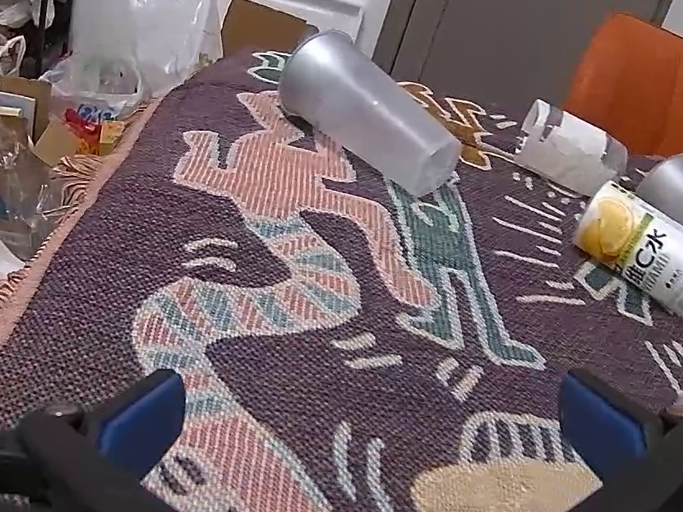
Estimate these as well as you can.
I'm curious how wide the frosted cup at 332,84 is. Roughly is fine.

Maybe 69 millimetres.

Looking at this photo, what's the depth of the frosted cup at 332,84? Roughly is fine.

I'd estimate 485 millimetres.

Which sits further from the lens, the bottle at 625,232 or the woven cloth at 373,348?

The bottle is the more distant one.

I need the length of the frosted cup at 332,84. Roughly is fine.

About 164 millimetres, I think.

